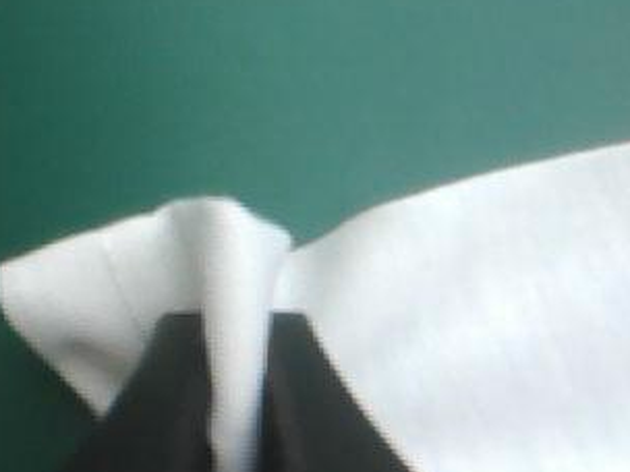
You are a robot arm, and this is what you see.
Q: how far point (345, 102) from point (556, 292)
Use cm. Digits only.
A: 3.9
Q: what is distance of point (81, 162) to the camera
Use cm. Digits only.
A: 14.0
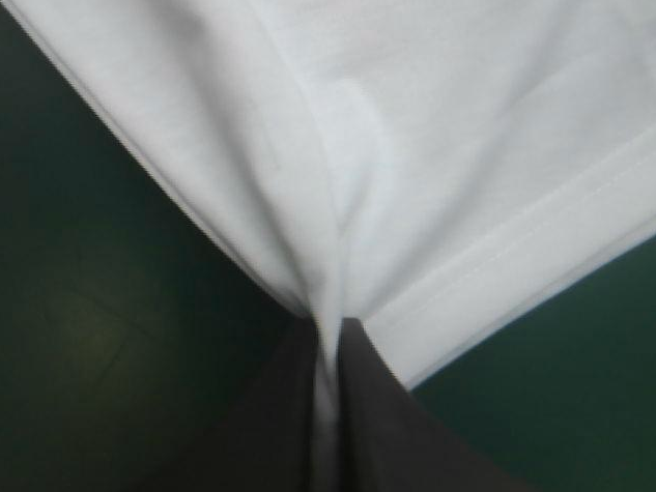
Q: how far point (96, 219) from the T-shirt at (431, 152)
Use cm. Digits only.
A: 9.6
Q: what is distance of point (25, 318) to the camera
Use cm. Digits only.
A: 14.6
